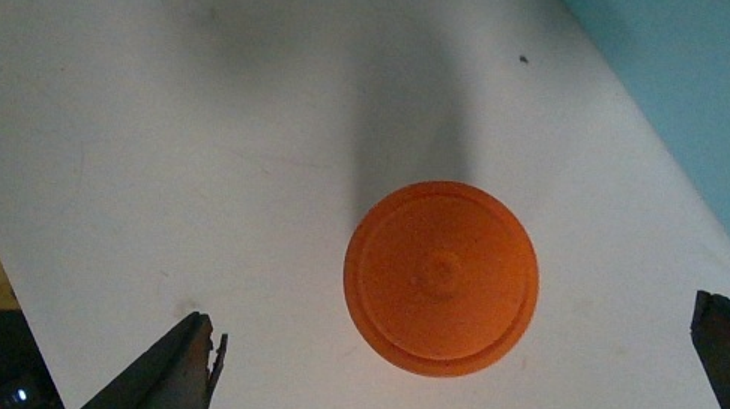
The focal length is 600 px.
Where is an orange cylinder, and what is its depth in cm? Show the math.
Location: (441, 277)
Opposite edges: (344, 279), (538, 279)
Span in the image = 538 − 344 = 194 px
True span ≈ 4.3 cm
Depth = focal length × true span ÷ span in the image = 600 × 4.3 ÷ 194 = 13.3 cm
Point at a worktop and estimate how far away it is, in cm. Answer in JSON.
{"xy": [278, 42], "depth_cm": 23.1}
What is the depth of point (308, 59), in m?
0.229
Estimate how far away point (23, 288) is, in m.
0.212
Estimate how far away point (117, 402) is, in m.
0.077
